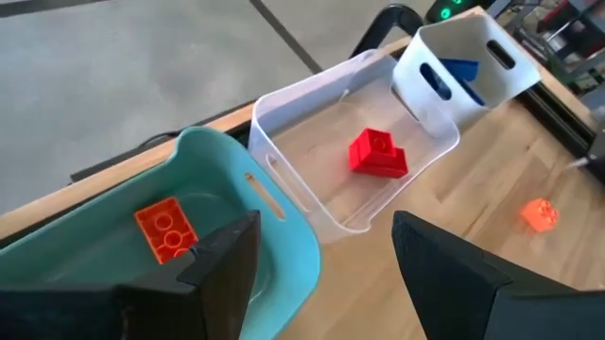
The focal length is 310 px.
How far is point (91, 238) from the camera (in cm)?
22.4
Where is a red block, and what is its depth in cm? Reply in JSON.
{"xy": [379, 154], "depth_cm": 31.6}
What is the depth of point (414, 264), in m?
0.090
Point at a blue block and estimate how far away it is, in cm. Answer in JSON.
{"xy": [460, 70], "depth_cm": 45.6}
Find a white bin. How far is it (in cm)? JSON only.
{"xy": [482, 47], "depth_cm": 48.9}
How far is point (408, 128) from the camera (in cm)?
41.7
